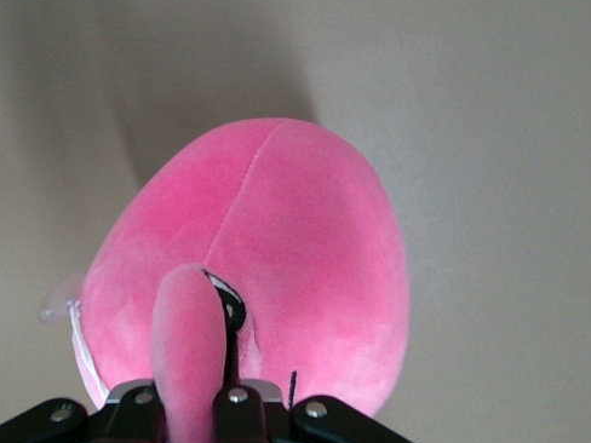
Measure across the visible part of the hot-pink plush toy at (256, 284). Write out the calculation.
True span ≈ 14.8 cm
Edge pixels: (75, 351), (398, 233)
Apparent span = sqrt((398 - 75)^2 + (351 - 233)^2) = 344 px
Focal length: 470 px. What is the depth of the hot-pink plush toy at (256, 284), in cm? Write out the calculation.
Distance from the camera = focal length * true span / apparent span = 470 * 14.8 / 344 = 20.2 cm
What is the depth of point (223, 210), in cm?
19.2
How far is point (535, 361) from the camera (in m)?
0.421
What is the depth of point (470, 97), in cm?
40.1
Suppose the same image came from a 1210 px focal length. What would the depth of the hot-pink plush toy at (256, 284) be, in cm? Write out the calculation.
Distance from the camera = focal length * true span / apparent span = 1210 * 14.8 / 344 = 52.1 cm
